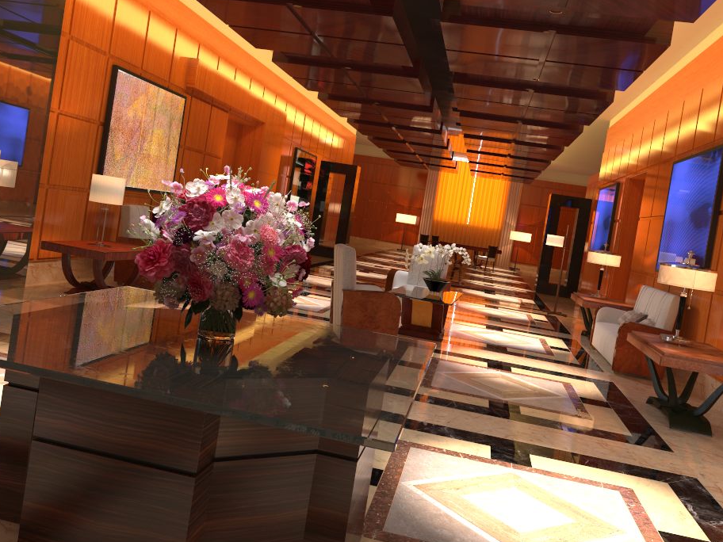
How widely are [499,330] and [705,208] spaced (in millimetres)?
3156

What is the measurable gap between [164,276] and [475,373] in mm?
4518

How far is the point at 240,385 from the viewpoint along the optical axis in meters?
2.07

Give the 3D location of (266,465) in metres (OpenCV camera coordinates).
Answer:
(-0.30, 0.62, 2.27)

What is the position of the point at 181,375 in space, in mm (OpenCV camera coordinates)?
(-528, 306, 2082)

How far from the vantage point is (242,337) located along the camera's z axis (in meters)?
2.77

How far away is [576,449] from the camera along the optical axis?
4.62m

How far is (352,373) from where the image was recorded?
2447mm

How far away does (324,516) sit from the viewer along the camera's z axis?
2380mm

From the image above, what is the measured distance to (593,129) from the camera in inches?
671

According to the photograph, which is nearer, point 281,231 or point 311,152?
point 281,231

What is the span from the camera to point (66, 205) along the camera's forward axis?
7.79 m

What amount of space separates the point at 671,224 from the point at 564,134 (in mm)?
4361

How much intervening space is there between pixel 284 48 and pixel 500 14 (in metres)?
3.46

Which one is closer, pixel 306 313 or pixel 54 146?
pixel 54 146

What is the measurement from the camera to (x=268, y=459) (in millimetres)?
2269

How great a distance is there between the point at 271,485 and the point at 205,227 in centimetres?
89

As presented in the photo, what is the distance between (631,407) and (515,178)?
18.8 meters

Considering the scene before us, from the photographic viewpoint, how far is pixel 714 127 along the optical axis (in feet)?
25.6

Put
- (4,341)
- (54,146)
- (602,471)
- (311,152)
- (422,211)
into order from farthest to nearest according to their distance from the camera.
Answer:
1. (422,211)
2. (311,152)
3. (54,146)
4. (602,471)
5. (4,341)

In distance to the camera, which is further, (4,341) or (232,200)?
(232,200)

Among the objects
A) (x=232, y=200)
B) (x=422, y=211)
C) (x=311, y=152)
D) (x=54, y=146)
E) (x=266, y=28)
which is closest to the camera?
(x=232, y=200)

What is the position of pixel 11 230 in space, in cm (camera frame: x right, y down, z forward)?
(-345, -39, 688)
